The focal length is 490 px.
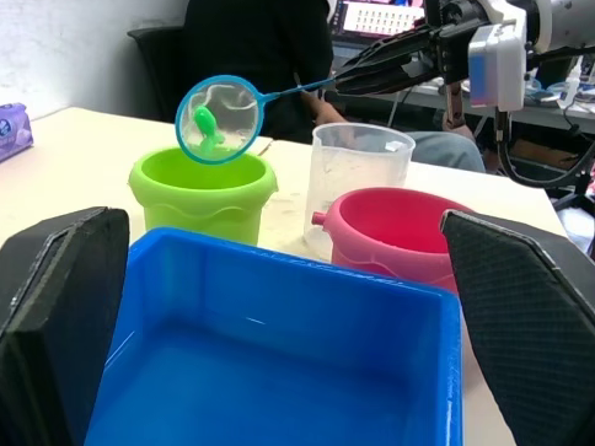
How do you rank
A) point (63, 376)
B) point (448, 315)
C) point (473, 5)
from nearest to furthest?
1. point (63, 376)
2. point (448, 315)
3. point (473, 5)

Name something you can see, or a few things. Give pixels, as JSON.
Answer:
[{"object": "clear cup", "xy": [362, 173]}, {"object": "seated person", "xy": [261, 23]}]

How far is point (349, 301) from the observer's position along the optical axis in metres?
0.298

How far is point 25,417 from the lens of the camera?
57 millimetres

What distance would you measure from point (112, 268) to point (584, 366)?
0.242 feet

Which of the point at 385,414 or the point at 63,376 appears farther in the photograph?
the point at 385,414

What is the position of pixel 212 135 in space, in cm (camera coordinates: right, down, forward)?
(-7.1, -7.2, 40.1)

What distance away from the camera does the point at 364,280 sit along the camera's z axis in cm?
29.2

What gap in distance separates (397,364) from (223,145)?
0.725 ft

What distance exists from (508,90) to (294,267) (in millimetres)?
166

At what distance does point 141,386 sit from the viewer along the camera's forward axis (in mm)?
286

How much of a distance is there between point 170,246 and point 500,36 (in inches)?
9.42

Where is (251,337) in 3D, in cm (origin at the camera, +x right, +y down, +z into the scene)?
(-3.2, 7.7, 32.4)

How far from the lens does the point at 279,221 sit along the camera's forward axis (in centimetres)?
53.1

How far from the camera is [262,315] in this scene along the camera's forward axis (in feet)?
1.040

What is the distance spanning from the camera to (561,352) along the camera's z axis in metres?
0.066

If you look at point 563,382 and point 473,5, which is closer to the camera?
point 563,382

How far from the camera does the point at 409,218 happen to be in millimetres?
399
